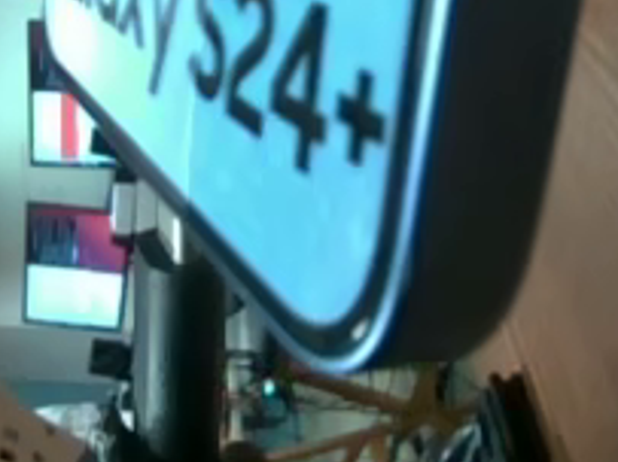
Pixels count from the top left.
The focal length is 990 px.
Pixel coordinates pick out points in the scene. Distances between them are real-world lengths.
Compute the norm of the vector from pixel (138, 117) to pixel (211, 107).
16 millimetres
For this image, is the camera closer to pixel (175, 37) or not, when compared with pixel (512, 424)?
yes
Determine whether pixel (138, 117) is positioned farther from the camera than pixel (543, 13).
yes
Which one is less deep in the scene, pixel (519, 424) or pixel (211, 107)?
pixel (211, 107)
Work out how far pixel (172, 47) is from the camera's viewpoint.
70 millimetres
